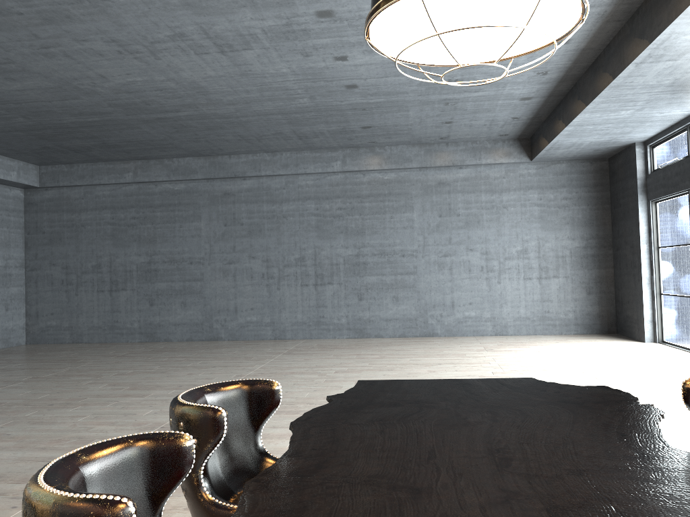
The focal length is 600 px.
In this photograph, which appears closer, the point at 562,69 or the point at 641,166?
the point at 562,69

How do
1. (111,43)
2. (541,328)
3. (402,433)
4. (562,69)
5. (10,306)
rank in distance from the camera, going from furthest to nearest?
(10,306) → (541,328) → (562,69) → (111,43) → (402,433)

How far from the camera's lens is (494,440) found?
6.39 feet

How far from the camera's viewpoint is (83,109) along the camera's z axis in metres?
9.88

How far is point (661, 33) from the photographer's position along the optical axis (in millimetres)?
6055

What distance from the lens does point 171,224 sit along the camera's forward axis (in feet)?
46.7

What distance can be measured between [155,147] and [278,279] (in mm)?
3961

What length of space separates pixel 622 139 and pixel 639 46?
4.79 meters

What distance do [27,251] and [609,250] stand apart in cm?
1363

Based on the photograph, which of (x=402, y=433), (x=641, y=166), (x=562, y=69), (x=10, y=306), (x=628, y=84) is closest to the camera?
(x=402, y=433)

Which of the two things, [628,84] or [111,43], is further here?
[628,84]

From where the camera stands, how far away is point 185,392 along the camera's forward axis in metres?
2.02

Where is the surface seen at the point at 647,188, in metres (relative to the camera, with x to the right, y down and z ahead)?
(5.75, -1.22, 11.36)

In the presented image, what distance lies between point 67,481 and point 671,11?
6.55 metres

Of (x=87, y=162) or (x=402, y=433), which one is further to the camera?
(x=87, y=162)

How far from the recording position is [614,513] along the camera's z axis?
52.9 inches

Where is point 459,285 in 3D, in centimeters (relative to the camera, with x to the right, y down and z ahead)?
(257, 74, 1335)

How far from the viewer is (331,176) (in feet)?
45.2

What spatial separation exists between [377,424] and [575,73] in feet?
26.6

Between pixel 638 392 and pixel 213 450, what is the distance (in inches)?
253

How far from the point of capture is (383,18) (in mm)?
1853

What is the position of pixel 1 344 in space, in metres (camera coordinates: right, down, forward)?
(-7.90, 2.12, 13.75)

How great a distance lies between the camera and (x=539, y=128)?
39.8ft
